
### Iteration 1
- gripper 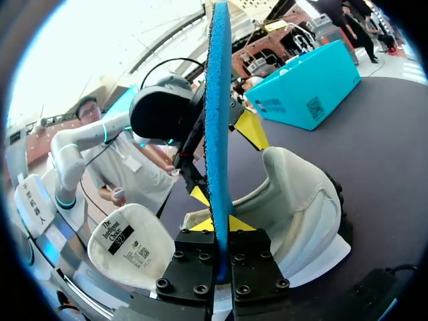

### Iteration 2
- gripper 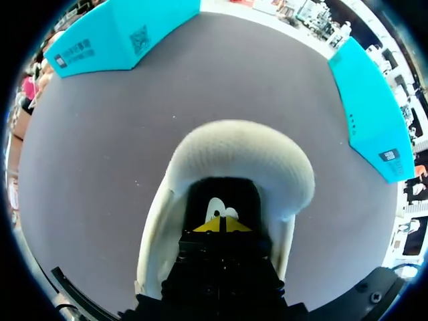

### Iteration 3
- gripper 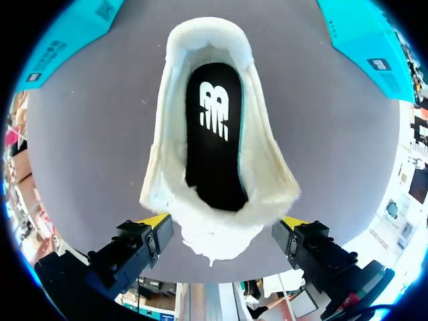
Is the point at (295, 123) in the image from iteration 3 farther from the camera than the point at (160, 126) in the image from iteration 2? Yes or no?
Yes.
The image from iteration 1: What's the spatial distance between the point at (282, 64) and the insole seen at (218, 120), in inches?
267.4 in.
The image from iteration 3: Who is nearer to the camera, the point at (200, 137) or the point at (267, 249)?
The point at (200, 137).
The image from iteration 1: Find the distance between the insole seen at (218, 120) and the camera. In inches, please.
2.3 in.
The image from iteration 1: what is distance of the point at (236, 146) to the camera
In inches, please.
22.4 in.
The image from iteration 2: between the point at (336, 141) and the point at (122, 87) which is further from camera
The point at (336, 141).
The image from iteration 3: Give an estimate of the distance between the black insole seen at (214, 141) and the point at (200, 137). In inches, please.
0.6 in.
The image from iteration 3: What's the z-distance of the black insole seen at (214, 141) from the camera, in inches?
5.6 in.
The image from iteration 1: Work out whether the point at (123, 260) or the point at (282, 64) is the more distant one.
The point at (282, 64).
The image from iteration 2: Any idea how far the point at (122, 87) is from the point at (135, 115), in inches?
2.7 in.
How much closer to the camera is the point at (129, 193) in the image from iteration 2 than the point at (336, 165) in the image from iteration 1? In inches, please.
1.3 in.
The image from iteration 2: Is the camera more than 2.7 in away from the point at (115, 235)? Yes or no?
Yes.
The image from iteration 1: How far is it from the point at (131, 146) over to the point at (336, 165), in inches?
38.5 in.
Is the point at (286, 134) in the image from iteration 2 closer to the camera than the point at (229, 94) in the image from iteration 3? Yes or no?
No.
